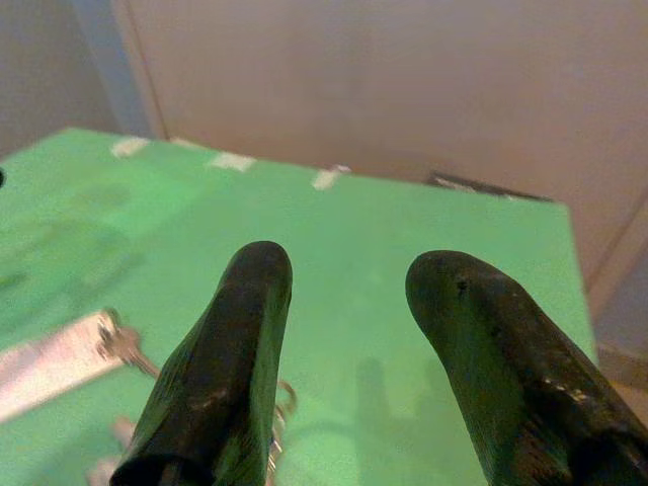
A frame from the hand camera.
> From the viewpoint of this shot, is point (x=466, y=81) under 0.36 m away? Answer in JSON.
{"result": false}
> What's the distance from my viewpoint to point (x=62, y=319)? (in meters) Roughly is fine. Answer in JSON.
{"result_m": 0.27}
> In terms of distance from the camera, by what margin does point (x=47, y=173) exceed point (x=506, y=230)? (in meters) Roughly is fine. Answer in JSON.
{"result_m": 0.11}
